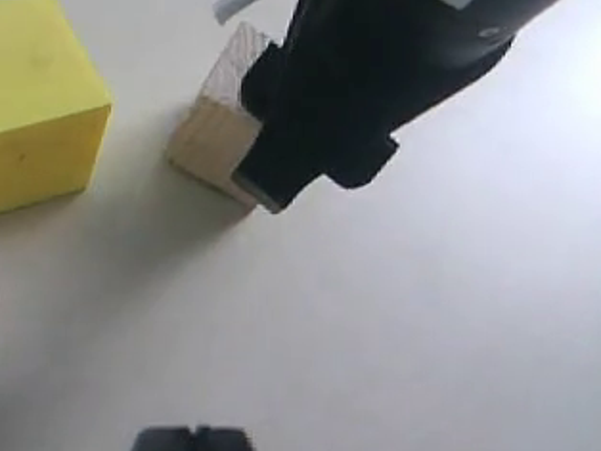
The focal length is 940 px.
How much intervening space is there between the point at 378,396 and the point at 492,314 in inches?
3.04

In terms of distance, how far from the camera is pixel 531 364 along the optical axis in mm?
436

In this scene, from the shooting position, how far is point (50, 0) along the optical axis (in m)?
0.37

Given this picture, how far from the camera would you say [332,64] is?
0.961 feet

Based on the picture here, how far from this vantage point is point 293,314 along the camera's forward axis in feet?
1.33

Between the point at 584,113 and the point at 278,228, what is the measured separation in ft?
0.68

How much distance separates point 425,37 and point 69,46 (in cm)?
15.5

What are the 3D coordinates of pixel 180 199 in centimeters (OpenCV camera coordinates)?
(-5.3, -1.2, 41.5)

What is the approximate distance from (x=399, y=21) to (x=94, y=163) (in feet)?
0.54

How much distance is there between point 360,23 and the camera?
278 mm

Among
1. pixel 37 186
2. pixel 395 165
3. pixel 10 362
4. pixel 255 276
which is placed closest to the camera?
pixel 10 362

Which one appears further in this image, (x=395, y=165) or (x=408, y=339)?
(x=395, y=165)

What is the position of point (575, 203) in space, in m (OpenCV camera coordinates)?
(0.138, -0.011, 0.500)

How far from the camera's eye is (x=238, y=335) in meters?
0.39

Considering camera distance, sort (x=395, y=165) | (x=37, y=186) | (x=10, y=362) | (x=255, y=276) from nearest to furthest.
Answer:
(x=10, y=362)
(x=37, y=186)
(x=255, y=276)
(x=395, y=165)

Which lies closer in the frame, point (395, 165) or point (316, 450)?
point (316, 450)

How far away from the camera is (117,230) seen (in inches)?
15.57

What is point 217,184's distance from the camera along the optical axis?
420 mm

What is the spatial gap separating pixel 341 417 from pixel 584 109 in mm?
250

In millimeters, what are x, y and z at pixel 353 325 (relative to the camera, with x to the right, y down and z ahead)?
(23, 44, 413)

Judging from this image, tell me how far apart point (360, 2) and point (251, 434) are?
0.18 metres

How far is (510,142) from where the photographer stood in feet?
1.66

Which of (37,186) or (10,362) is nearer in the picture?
(10,362)
